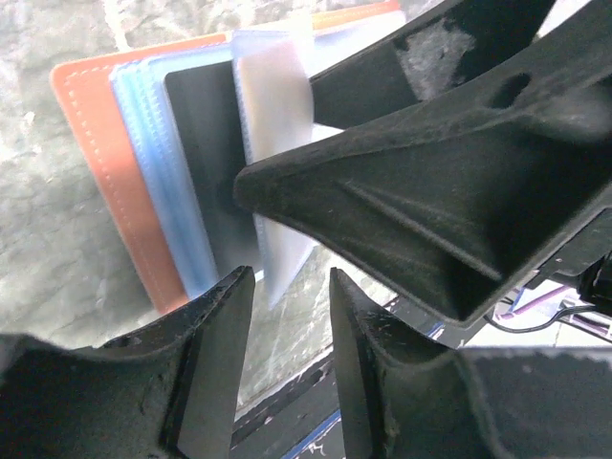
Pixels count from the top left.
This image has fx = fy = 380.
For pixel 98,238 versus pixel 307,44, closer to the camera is pixel 98,238.
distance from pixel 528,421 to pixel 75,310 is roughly 14 cm
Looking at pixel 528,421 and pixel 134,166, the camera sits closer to pixel 528,421.
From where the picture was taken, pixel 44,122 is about 11 cm away.
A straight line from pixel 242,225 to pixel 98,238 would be 5 cm long.
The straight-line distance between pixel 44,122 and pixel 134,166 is 3 cm.
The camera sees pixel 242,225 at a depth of 16 cm.
